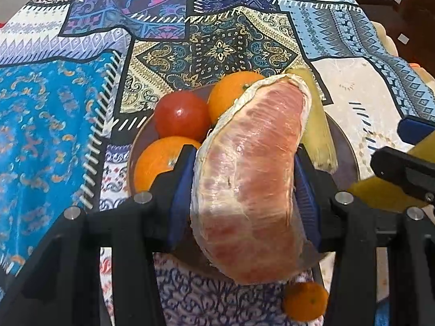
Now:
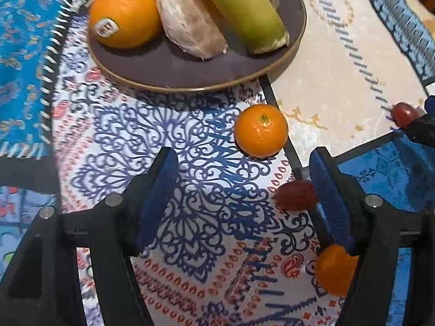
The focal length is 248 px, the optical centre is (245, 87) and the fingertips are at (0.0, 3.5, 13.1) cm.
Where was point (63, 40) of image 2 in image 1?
[98, 179]
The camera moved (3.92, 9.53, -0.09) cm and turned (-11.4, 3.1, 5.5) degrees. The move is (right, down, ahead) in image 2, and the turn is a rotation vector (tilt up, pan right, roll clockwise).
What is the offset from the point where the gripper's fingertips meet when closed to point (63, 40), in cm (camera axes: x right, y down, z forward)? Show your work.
Same point in image 1: (98, 179)
Lens distortion: too large to triangulate
Depth by eye ≈ 17.5 cm
Right of the camera ≈ -16.2 cm
Down from the camera ≈ -4.3 cm
From the fingertips = (right, down, depth) - fingertips = (-16.2, -4.3, 17.5) - (0.0, 3.5, 13.1) = (-16.2, -7.8, 4.4) cm
Between the fingers? no
